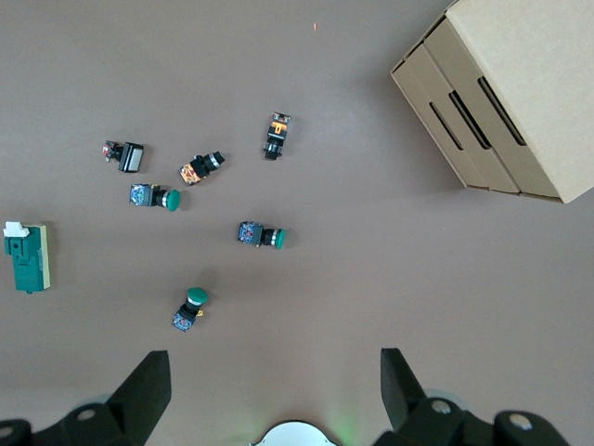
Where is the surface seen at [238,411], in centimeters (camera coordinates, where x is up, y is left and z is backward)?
(-37.7, 12.2, -72.1)

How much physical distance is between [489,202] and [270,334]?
1.546 feet

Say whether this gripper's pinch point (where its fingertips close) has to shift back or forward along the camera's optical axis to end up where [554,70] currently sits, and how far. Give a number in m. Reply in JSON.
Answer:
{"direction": "forward", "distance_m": 0.200}

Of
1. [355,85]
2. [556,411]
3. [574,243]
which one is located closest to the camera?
[355,85]

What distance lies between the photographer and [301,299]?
0.678 metres

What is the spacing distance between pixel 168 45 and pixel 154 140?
162 millimetres

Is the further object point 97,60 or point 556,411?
point 556,411

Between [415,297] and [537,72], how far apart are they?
1.398 ft

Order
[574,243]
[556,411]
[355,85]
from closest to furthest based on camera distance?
[355,85] < [574,243] < [556,411]

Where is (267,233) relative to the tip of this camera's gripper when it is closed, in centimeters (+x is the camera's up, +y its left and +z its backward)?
(4.4, 4.5, -47.4)

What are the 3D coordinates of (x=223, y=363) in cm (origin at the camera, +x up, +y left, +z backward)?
(-27.4, 14.9, -70.4)

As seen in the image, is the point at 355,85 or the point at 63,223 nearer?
the point at 355,85

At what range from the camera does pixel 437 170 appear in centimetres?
63.1

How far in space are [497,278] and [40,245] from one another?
844 mm

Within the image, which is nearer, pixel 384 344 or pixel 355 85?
pixel 355 85

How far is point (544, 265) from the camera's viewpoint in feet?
2.155

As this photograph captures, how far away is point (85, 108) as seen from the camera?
624 millimetres

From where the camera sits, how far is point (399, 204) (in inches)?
25.32

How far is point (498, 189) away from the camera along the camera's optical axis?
1.687 feet

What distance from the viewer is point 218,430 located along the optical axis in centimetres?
73.0

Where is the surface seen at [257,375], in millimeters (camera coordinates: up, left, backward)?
(-299, 82, -707)

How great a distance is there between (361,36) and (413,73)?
13.4cm

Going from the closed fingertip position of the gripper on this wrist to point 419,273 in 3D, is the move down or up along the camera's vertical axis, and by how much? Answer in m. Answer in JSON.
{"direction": "down", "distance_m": 0.031}

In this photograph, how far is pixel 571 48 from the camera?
0.360m

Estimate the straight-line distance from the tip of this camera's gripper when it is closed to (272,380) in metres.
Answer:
0.600

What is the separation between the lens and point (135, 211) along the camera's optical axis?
654 millimetres

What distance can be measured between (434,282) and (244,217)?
1.218 feet
